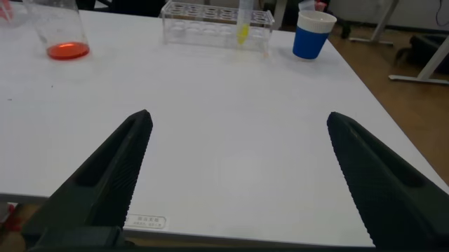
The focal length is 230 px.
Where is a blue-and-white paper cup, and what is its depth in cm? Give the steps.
Pixel: (316, 21)
Opposite edges: (296, 32), (327, 37)
Span in the image = sqrt((327 - 296)^2 + (37 - 32)^2) = 31 px
True span ≈ 6.5 cm
Depth = focal length * true span / span in the image = 230 * 6.5 / 31 = 48.2 cm
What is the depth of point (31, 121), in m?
0.304
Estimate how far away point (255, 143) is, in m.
0.315
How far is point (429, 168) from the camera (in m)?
0.308
